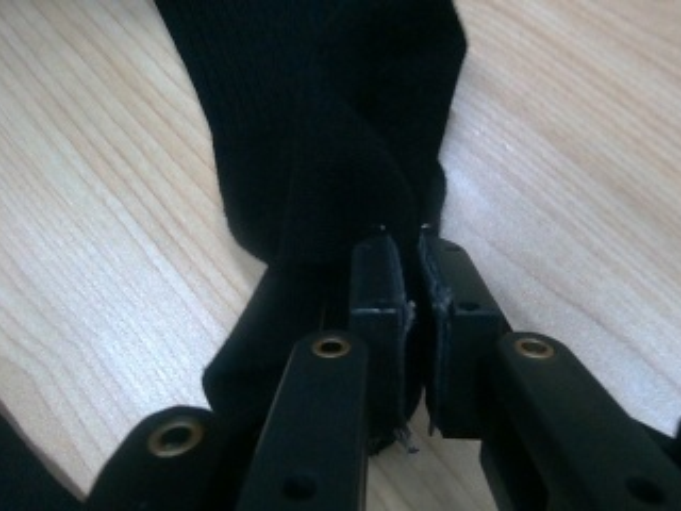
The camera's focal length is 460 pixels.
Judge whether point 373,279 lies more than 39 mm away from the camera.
Yes
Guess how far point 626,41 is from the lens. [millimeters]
Depth: 138 mm.
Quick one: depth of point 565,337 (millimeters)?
Roughly 113 mm from the viewpoint.
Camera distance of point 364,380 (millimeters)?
Roughly 65 mm from the viewpoint.
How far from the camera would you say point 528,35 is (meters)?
The camera is 0.141 m from point 528,35.
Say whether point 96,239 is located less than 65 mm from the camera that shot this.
No
